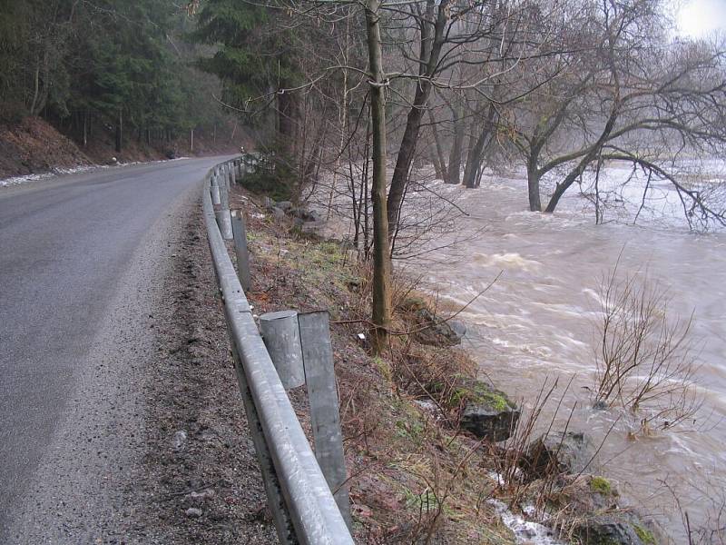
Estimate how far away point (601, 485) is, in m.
5.055
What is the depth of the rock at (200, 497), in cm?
274.8
